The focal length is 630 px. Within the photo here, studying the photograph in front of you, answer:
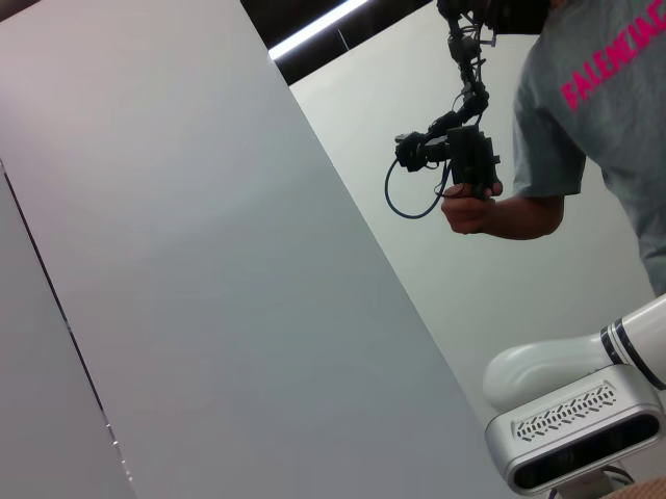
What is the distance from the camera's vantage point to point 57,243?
0.874 meters

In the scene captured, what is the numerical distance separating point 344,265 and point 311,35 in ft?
8.942

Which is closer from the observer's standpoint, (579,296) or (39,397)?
(39,397)

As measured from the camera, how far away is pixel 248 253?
0.818 meters

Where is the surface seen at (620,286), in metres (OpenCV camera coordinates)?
(1.031, 0.119, 2.239)

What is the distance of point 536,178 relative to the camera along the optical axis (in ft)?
3.340

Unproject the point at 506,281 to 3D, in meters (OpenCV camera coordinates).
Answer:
(0.666, 0.107, 2.349)

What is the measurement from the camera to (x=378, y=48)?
9.361ft

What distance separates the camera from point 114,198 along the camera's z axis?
86.9cm

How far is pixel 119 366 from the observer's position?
82.8cm

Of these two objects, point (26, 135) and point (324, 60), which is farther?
point (324, 60)

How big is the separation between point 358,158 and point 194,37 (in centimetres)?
188.5

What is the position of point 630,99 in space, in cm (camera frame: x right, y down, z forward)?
(39.3, -19.9, 82.8)

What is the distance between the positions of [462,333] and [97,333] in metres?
1.724

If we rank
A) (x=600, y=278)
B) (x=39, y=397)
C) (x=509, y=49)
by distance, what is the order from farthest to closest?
1. (x=509, y=49)
2. (x=600, y=278)
3. (x=39, y=397)

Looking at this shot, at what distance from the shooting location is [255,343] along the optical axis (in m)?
0.798

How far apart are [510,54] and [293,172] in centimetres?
212.3

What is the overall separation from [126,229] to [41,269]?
130 mm

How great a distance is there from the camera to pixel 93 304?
33.44 inches

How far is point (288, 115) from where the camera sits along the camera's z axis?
83.7 cm

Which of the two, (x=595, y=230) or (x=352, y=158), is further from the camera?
(x=352, y=158)

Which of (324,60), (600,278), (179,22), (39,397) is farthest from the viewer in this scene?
(324,60)

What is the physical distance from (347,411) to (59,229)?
0.464m
